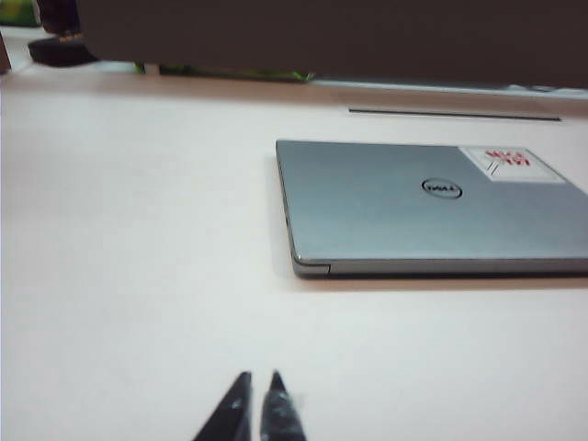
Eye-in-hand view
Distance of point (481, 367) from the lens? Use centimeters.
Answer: The camera is 26.8 centimeters from point (481, 367).
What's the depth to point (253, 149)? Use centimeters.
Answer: Around 50.8 centimeters.
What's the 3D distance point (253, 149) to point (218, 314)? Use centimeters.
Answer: About 27.0 centimeters.
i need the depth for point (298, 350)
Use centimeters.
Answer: Roughly 26.6 centimeters from the viewpoint.
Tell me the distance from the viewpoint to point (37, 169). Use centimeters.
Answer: Somewhere near 42.3 centimeters.
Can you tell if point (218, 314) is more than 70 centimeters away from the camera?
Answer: no
